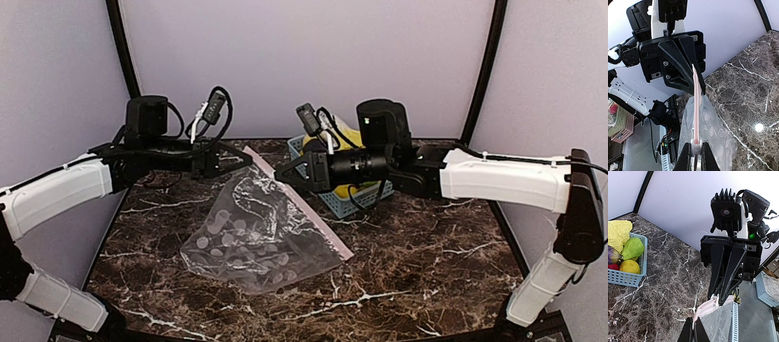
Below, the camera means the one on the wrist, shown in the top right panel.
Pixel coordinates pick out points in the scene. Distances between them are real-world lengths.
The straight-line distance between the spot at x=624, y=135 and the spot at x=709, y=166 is 87.4 cm.
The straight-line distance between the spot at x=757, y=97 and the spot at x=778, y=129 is 14.5 cm.
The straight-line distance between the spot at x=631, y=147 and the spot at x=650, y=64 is 70.9 cm.
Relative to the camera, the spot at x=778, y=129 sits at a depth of 27.2 cm.
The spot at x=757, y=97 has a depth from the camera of 38.9 cm.
